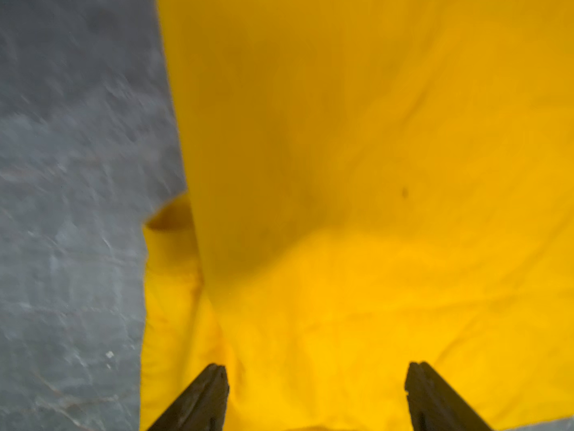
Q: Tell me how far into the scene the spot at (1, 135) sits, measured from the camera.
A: 14.9 cm.
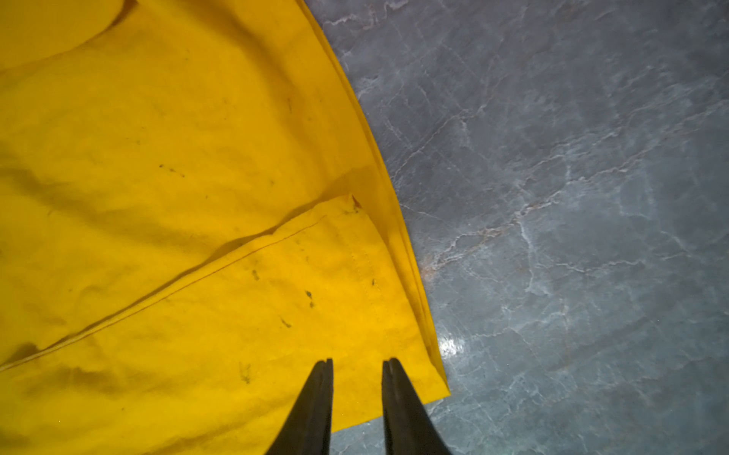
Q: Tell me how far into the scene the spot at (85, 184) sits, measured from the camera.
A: 15.2 cm.
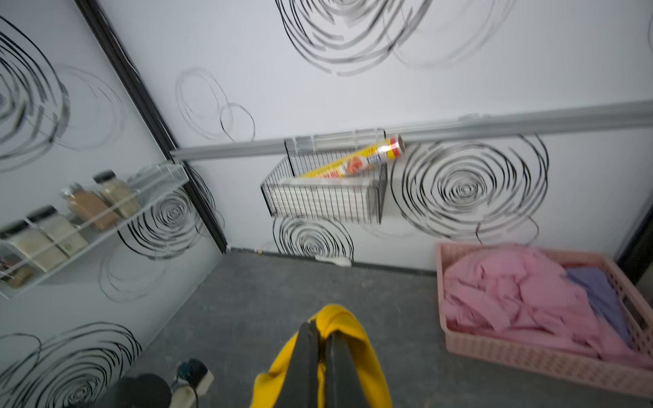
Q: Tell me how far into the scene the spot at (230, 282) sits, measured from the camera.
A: 82.3 cm.
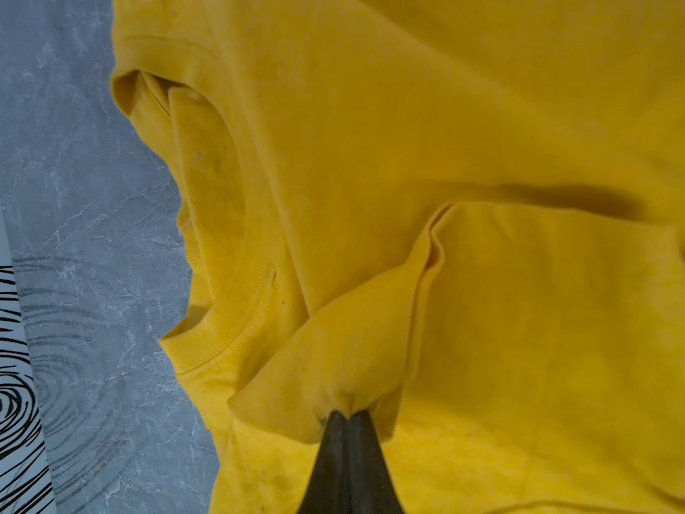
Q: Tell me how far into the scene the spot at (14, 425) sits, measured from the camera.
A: 32.6 cm.
